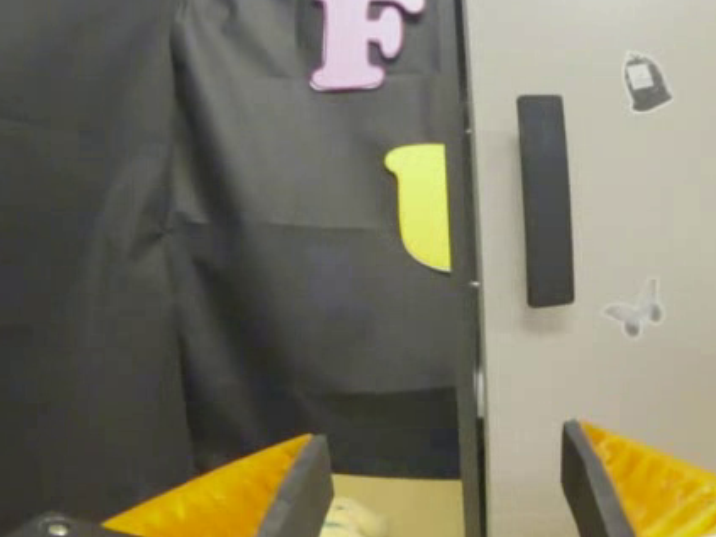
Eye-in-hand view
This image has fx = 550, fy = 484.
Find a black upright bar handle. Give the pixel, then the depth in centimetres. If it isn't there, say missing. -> [545, 200], 37.8 cm
